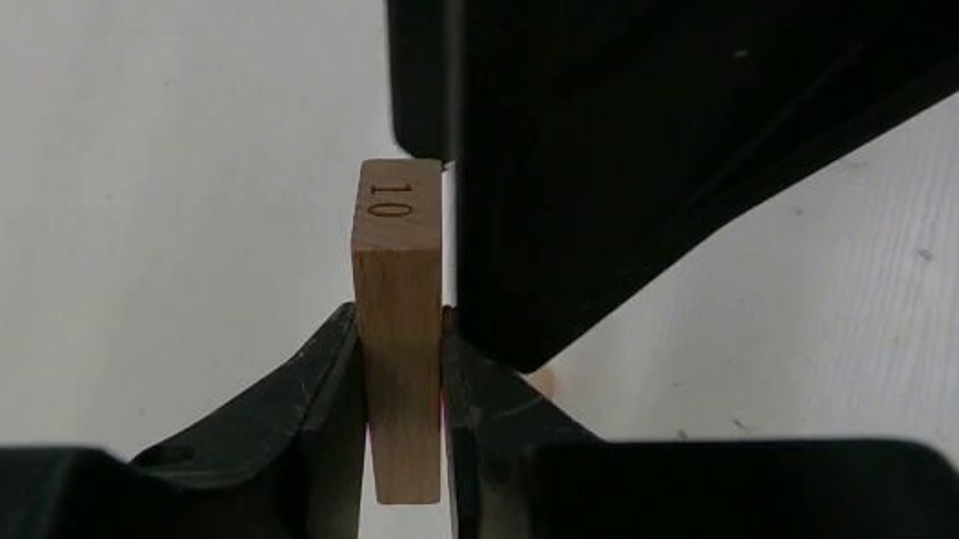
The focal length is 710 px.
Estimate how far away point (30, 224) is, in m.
0.431
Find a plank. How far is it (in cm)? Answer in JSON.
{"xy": [399, 192], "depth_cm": 12.2}
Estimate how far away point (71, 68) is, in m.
0.437
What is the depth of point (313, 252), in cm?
39.5
